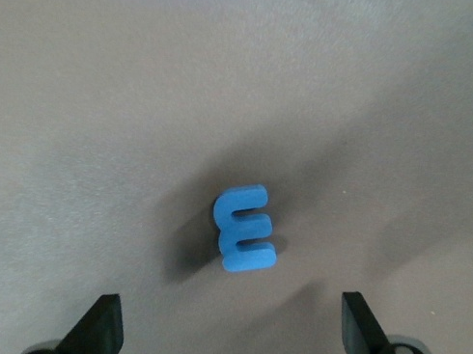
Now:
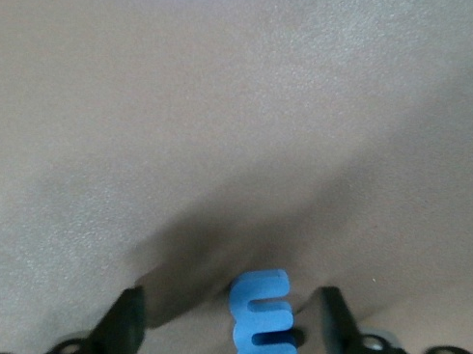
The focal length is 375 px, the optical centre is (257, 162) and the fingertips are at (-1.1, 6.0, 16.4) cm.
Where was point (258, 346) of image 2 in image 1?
[241, 252]
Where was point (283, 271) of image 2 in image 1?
[262, 186]
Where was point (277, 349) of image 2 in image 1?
[258, 255]
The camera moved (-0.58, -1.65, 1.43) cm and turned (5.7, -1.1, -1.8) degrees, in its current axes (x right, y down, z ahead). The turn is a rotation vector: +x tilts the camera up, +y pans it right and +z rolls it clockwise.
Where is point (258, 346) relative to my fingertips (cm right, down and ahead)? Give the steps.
In image 1: (241, 252)
Lens distortion: small
With the camera's turn undone = (241, 252) rotated by (-5.7, 1.1, 1.8) degrees = (244, 292)
Parallax in y = 292 − 346 = -54 px
Pixels from centre = 292 − 162 = 130 px
Depth = (focal length × move down − pixels from centre × move ahead) / parallax = (375 × (-1.65) − 130 × 1.43) / (-54) = (-618.75 − 185.9) / (-54) = -804.65 / (-54) = 14.9 cm
Right of the camera = (x − centre x) × depth / focal length = (258 − 257) × 14.9 / 375 = 0.0 cm
Down from the camera = (y − centre y) × depth / focal length = (346 − 162) × 14.9 / 375 = 7.3 cm
Offset = (right, down, depth) − fingertips = (0.0, 7.3, 14.9) − (-1.1, 6.0, 16.4) = (1.1, 1.3, -1.5) cm
Between the fingers? maybe
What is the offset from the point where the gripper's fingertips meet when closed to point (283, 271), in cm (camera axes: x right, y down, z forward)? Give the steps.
In image 1: (262, 186)
Lens distortion: small
With the camera's turn undone = (262, 186) rotated by (-5.7, 1.1, 1.8) degrees = (268, 224)
Parallax in y = 224 − 271 = -47 px
Pixels from centre = 224 − 162 = 62 px
Depth = (focal length × move down − pixels from centre × move ahead) / parallax = (375 × (-1.65) − 62 × 1.43) / (-47) = (-618.75 − 88.66) / (-47) = -707.41 / (-47) = 15.1 cm
Right of the camera = (x − centre x) × depth / focal length = (283 − 257) × 15.1 / 375 = 1.0 cm
Down from the camera = (y − centre y) × depth / focal length = (271 − 162) × 15.1 / 375 = 4.4 cm
Offset = (right, down, depth) − fingertips = (1.0, 4.4, 15.1) − (-1.1, 6.0, 16.4) = (2.1, -1.6, -1.3) cm
Between the fingers? maybe
